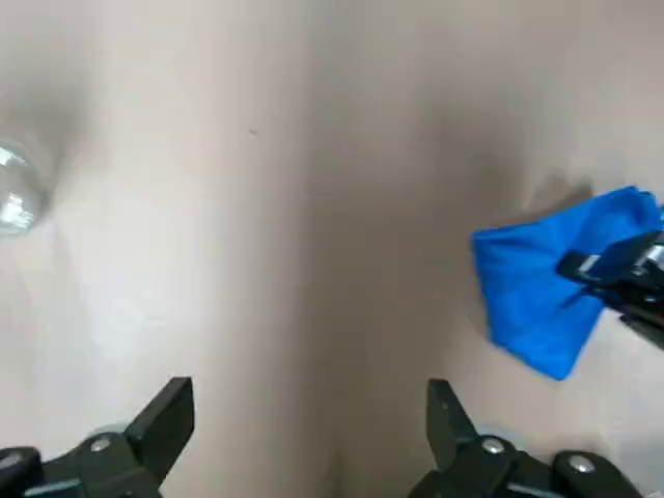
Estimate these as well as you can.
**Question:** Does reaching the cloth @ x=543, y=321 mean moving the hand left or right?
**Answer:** Hmm, right.

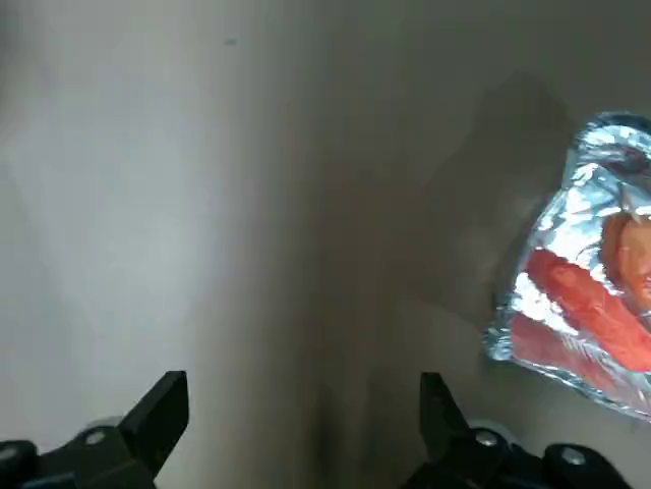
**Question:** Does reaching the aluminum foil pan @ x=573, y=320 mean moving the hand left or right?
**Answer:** Hmm, right.

